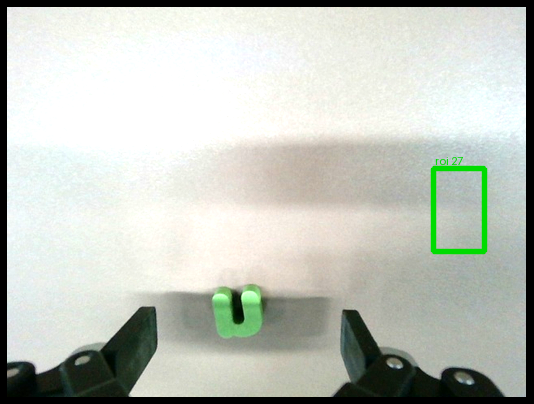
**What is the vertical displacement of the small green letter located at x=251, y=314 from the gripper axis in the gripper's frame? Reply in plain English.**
0.9 centimetres up.

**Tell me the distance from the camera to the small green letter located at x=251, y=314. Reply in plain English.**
About 15.6 centimetres.

